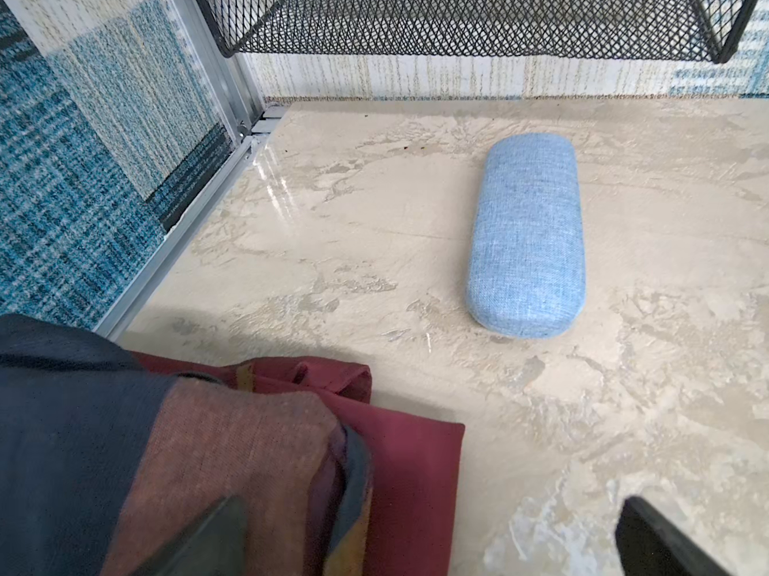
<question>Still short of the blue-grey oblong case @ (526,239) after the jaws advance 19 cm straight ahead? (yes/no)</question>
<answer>no</answer>
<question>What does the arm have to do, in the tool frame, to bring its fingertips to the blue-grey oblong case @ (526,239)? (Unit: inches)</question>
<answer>The TCP reaches the blue-grey oblong case @ (526,239) after a tool-frame translation of 2.2 in to the right, 0.8 in up and 5.3 in forward.</answer>
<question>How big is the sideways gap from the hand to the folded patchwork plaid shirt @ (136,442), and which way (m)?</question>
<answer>Centering the tool tip on the folded patchwork plaid shirt @ (136,442) calls for a sideways translation of 0.077 m to the left.</answer>
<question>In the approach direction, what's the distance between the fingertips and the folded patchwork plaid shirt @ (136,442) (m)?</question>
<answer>Looking down the gripper's axis, the fingertips are behind the folded patchwork plaid shirt @ (136,442) by 0.016 m.</answer>
